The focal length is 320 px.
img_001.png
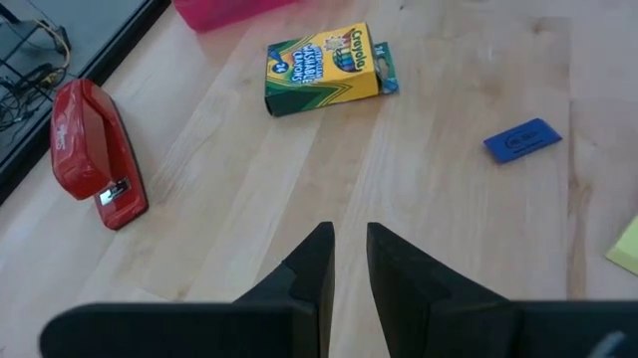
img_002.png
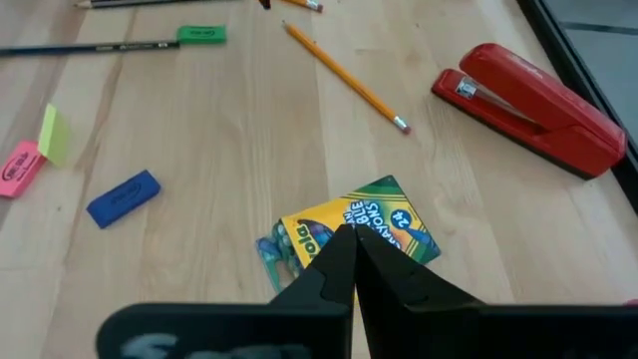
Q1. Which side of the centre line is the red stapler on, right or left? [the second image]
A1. right

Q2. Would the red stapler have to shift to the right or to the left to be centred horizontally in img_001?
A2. right

